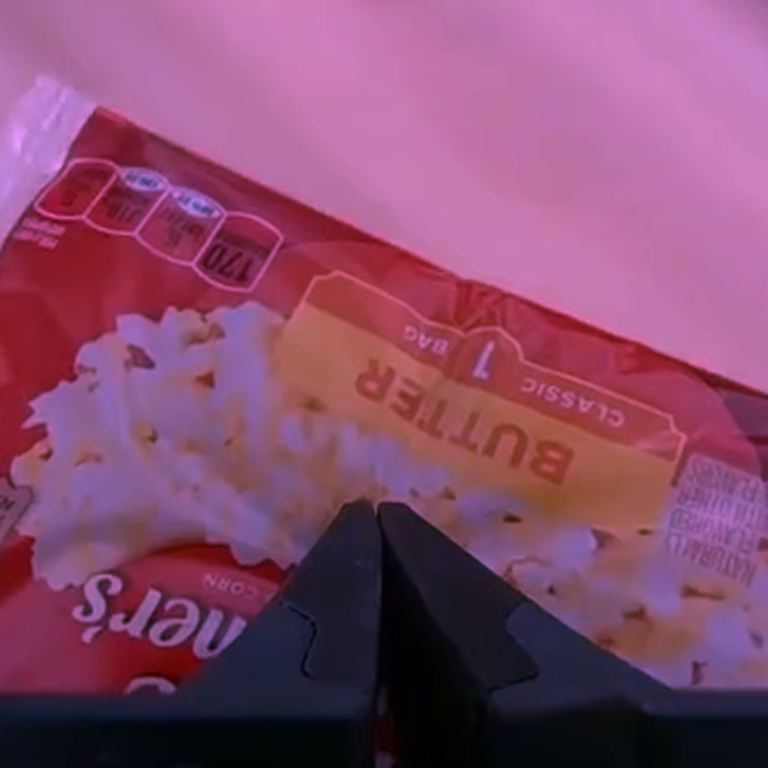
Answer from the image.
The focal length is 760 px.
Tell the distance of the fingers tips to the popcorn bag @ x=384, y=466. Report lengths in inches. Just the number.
0.4
